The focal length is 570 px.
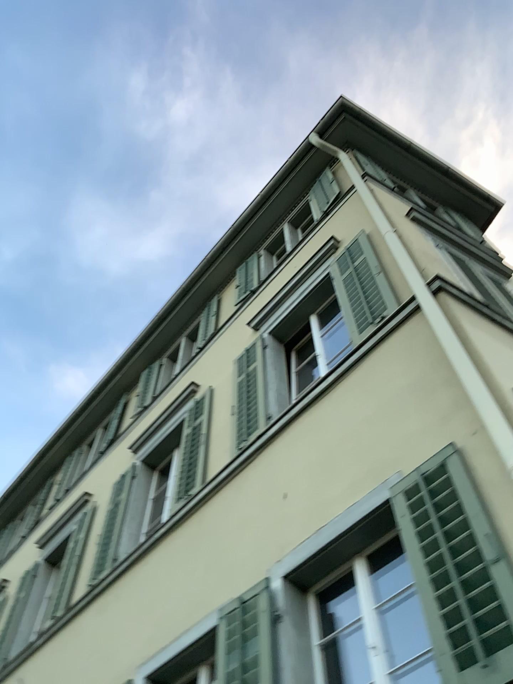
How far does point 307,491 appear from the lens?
3971 millimetres

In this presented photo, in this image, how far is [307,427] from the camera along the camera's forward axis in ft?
14.7

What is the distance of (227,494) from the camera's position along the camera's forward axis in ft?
16.2

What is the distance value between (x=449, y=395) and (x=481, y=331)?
54 cm

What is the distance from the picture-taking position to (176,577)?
4.52 meters

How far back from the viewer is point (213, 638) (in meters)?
4.02

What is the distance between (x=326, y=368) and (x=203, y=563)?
183 cm

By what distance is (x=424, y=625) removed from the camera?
2.58m

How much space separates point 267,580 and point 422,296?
7.21 ft

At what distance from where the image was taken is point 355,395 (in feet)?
13.8

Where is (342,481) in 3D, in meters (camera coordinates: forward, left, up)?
(3.74, -0.57, -0.95)

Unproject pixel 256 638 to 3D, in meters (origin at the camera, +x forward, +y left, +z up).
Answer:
(3.36, -0.01, -1.78)

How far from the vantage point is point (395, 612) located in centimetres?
392

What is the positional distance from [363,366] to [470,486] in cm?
164

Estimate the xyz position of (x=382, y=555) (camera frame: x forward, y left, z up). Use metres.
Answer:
(3.73, -0.83, -1.44)

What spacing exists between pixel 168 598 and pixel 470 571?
270 cm

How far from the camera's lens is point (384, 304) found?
4609 mm
